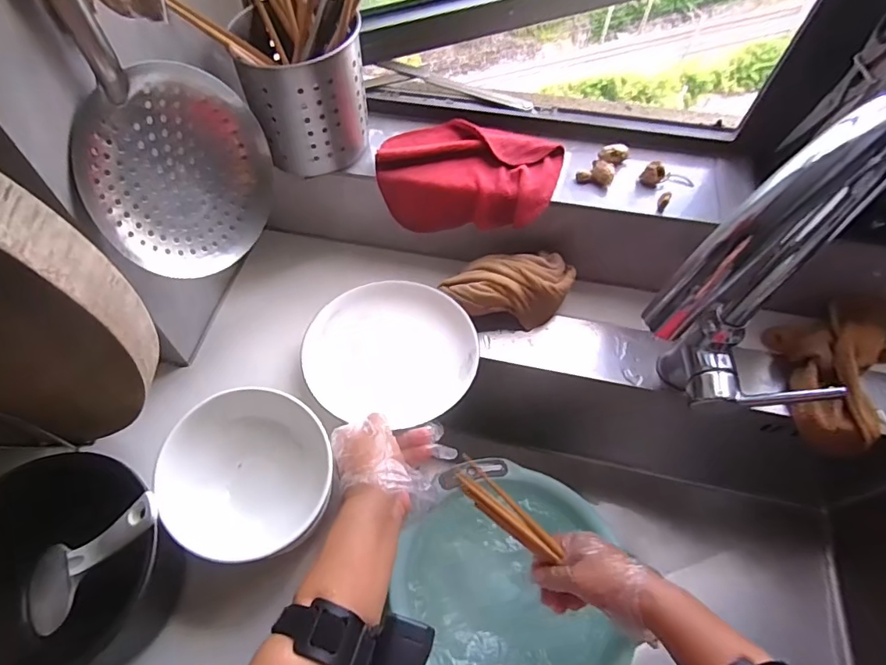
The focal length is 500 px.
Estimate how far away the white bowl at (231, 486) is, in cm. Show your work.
Endpoints: (153, 477), (333, 477)
Actual size ~ 15.0 cm
Size in pixels = 333 - 153 = 180 px
Depth = focal length * actual size / size in pixels = 500 * 15.0 / 180 = 41.7 cm
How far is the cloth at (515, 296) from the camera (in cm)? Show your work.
Endpoints: (438, 286), (575, 280)
Actual size ~ 15.5 cm
Size in pixels = sqrt((575 - 438)**2 + (286 - 280)**2) = 137 px
Depth = focal length * actual size / size in pixels = 500 * 15.5 / 137 = 56.6 cm
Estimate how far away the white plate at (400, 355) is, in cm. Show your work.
Endpoints: (299, 355), (479, 355)
Actual size ~ 19.1 cm
Size in pixels = 479 - 299 = 180 px
Depth = focal length * actual size / size in pixels = 500 * 19.1 / 180 = 53.1 cm
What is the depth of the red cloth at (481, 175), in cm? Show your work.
Endpoints: (375, 174), (563, 162)
Actual size ~ 21.4 cm
Size in pixels = sqrt((563 - 375)**2 + (174 - 162)**2) = 188 px
Depth = focal length * actual size / size in pixels = 500 * 21.4 / 188 = 56.9 cm
